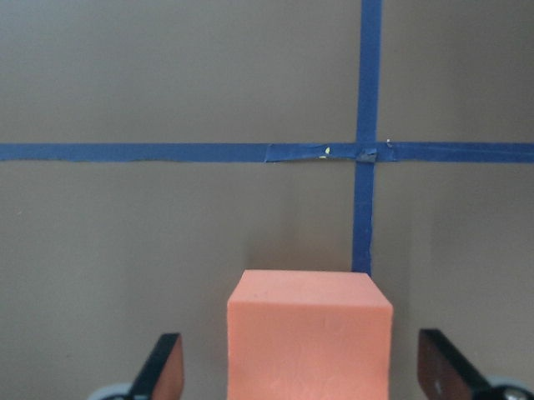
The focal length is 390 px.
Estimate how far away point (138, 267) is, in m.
0.206
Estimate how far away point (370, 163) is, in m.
0.195
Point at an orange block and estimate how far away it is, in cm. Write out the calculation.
Location: (310, 332)
Endpoints: (228, 335), (390, 335)
Apparent size = 390 - 228 = 162 px
Physical size ≈ 5.8 cm
Distance from the camera = focal length * physical size / apparent size = 390 * 5.8 / 162 = 14.0 cm
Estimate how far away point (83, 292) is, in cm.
20.9
